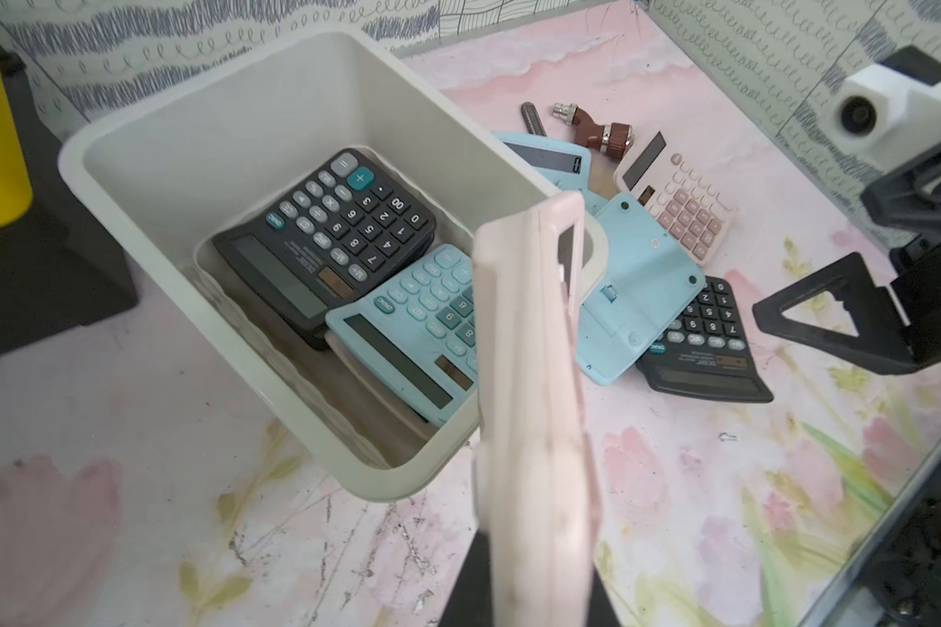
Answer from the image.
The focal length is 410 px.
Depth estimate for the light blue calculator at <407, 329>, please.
32.5 cm
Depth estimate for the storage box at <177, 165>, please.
29.2 cm
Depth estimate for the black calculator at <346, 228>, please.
35.3 cm
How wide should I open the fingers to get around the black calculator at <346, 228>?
14.5 cm
